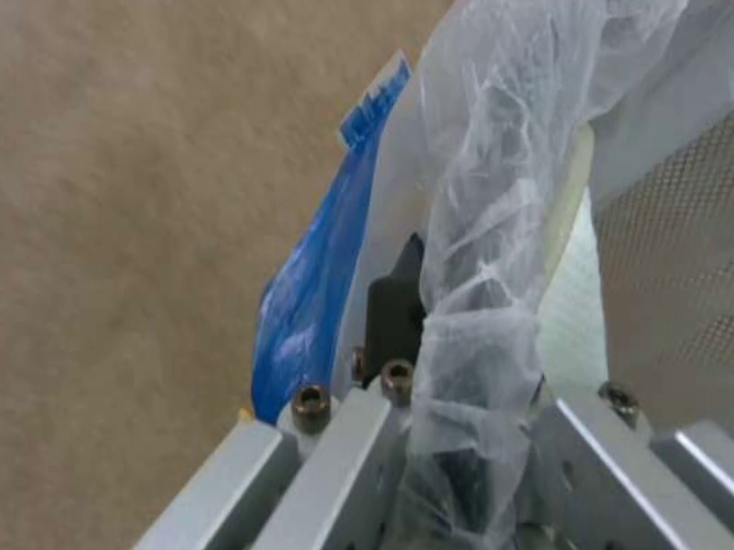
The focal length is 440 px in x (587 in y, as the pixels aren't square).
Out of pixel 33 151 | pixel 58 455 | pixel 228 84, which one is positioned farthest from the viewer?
pixel 228 84

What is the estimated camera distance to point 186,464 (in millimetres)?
373

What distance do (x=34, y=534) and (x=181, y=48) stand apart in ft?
1.221

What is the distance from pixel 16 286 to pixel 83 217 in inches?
2.59

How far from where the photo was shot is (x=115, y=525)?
1.132 feet

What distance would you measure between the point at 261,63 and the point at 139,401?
309 mm

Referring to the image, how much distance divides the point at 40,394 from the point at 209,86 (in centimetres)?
27.4

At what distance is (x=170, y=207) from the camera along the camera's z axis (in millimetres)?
434

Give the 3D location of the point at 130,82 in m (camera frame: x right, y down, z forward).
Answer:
(-0.244, -0.150, 0.466)

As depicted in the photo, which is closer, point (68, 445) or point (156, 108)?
point (68, 445)

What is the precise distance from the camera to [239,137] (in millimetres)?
479

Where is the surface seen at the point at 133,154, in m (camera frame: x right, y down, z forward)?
(-0.228, -0.090, 0.443)

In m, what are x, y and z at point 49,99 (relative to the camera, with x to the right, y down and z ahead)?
(-0.305, -0.127, 0.437)

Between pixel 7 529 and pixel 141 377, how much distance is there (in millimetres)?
113

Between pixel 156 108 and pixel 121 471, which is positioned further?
pixel 156 108

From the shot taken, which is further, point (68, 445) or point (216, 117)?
point (216, 117)

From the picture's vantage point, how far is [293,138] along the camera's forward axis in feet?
1.633

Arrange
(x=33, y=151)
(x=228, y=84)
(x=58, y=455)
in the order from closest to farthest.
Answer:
(x=58, y=455) → (x=33, y=151) → (x=228, y=84)

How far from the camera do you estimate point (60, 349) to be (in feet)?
1.217

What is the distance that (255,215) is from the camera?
458mm

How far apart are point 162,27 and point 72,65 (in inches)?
3.73

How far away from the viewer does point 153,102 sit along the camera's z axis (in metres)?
0.466

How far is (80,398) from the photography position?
36.4 cm
